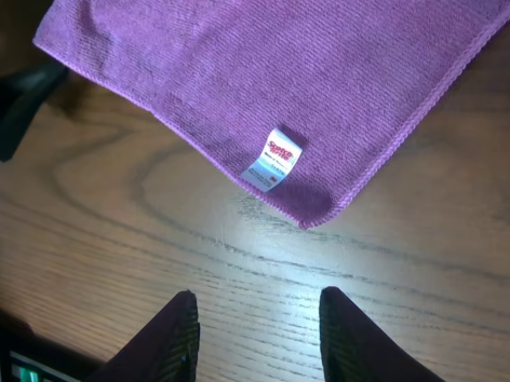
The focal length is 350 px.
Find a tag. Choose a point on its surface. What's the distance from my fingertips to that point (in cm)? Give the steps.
Where the fingertips would meet: at (251, 315), depth ≈ 9.5 cm
Tag: at (270, 168), depth ≈ 20.6 cm
Ahead = object depth - fingertip depth = 20.6 - 9.5 = 11.1 cm
Right of the fingertips ≈ 1.1 cm
Down from the fingertips ≈ -4.6 cm
Distance = sqrt(ahead^2 + right^2 + down^2) = sqrt(11.1^2 + 1.1^2 + (-4.6)^2) = 12.1 cm
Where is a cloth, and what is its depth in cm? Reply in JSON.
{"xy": [331, 68], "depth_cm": 18.8}
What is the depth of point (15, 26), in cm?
28.7
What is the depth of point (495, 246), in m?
0.17
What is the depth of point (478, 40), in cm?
15.4
